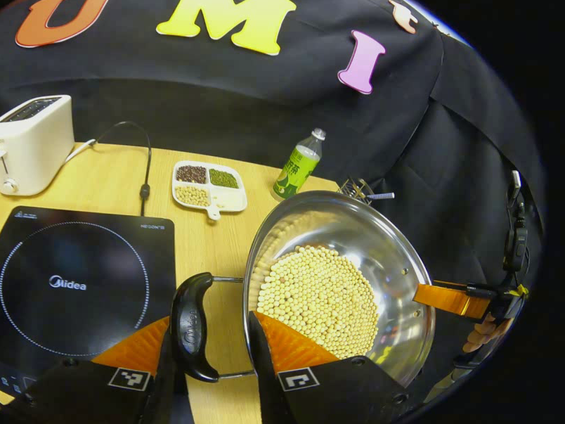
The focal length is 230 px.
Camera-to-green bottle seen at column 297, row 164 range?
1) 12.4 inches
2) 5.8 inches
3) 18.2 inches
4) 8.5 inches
3
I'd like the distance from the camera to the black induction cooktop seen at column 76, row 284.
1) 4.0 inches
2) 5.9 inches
2
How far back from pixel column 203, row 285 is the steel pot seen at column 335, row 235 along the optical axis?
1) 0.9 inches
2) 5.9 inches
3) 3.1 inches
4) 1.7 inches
2
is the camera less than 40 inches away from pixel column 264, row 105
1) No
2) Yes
2
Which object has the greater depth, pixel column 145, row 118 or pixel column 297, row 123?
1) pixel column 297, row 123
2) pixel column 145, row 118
1
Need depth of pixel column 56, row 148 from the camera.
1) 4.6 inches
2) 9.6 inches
2
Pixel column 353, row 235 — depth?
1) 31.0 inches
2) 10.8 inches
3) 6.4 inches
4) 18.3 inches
2
